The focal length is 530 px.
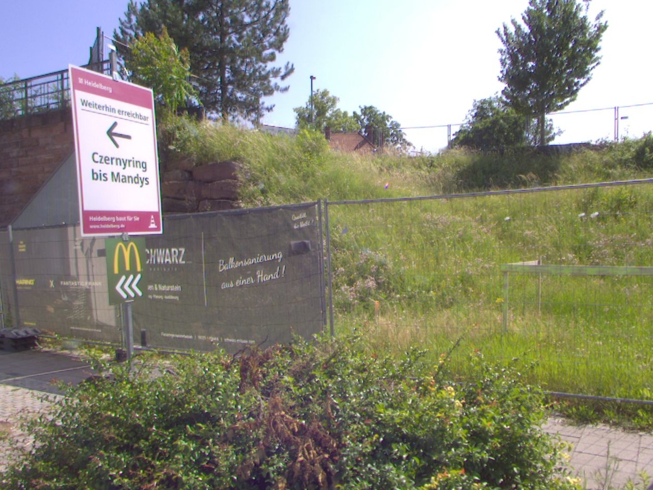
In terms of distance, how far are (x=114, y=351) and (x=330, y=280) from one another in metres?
4.33

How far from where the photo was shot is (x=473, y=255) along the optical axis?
11708 millimetres

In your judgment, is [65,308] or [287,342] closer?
[287,342]

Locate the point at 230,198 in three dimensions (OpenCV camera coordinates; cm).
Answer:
(-247, -117, 1380)

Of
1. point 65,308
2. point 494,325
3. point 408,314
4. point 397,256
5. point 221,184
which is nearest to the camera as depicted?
point 494,325

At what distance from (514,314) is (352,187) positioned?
7902mm

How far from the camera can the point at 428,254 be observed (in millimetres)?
11619

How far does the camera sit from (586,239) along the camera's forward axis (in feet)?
40.7

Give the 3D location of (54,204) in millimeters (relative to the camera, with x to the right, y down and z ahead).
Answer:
(-7749, -1107, 15259)

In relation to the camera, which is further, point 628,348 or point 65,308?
point 65,308

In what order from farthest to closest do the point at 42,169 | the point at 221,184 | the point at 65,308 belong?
1. the point at 42,169
2. the point at 221,184
3. the point at 65,308

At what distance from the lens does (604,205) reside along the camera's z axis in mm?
14242

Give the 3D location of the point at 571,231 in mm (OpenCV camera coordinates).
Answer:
(6118, -325, 13060)

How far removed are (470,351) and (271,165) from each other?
1013cm

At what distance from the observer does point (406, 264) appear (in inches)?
399

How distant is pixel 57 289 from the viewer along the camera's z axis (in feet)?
28.0

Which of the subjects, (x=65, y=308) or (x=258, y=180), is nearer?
(x=65, y=308)

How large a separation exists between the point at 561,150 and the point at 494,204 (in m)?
8.33

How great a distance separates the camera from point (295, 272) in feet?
19.5

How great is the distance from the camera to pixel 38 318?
8.94 meters

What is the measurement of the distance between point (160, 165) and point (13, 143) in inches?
573

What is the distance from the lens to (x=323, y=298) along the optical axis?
5.74 m

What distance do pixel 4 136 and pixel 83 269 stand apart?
36.7 ft
